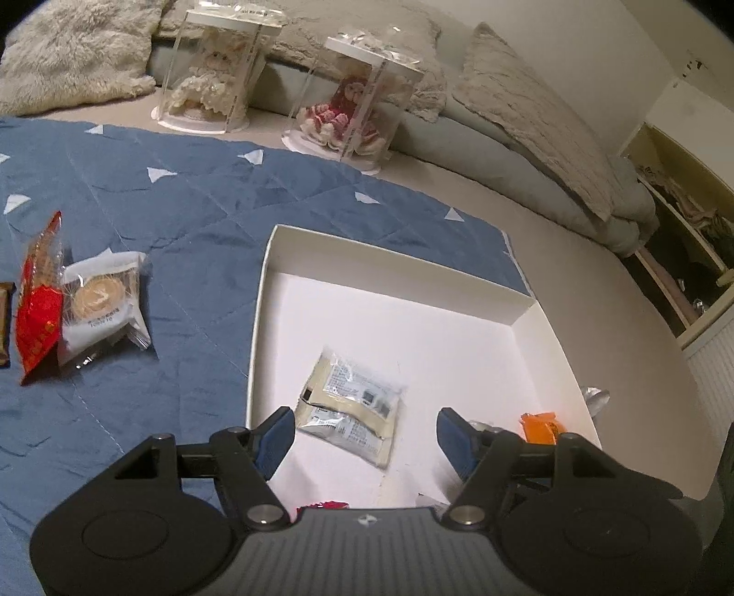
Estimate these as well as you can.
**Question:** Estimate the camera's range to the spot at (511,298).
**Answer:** about 378 millimeters

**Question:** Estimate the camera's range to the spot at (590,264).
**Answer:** about 861 millimeters

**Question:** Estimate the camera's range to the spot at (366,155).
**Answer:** about 553 millimeters

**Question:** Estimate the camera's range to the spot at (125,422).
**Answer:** about 175 millimeters

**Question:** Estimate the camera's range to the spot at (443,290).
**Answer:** about 355 millimeters

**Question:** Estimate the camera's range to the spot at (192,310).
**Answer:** about 248 millimeters

